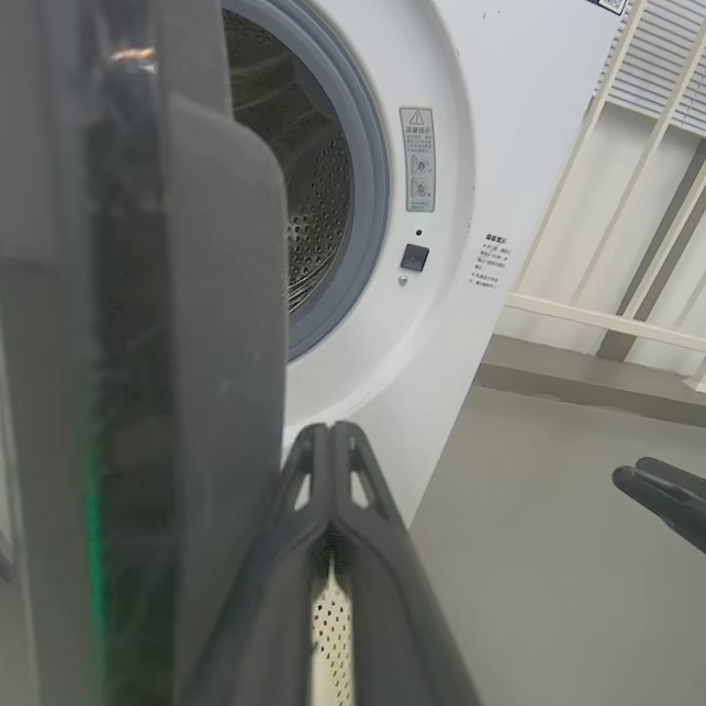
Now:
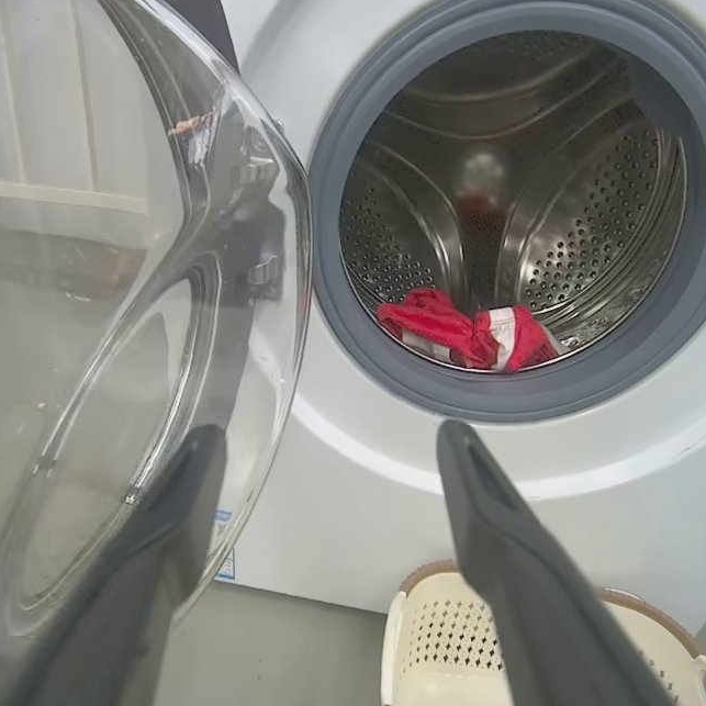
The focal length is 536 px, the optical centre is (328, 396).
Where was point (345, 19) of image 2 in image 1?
out of view
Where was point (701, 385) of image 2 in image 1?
[365, 350]
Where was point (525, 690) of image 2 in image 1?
on the gripper
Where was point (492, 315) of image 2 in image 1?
hidden
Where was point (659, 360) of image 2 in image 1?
[328, 327]
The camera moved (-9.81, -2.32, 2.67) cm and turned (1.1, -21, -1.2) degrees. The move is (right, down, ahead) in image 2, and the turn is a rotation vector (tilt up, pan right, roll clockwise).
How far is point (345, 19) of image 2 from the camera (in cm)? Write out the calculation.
Same point in image 1: out of view, so can't triangulate
Depth ≈ 37.4 cm
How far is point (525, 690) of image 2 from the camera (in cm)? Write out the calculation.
Same point in image 1: it moves with the camera, so can't triangulate
Depth ≈ 6.5 cm
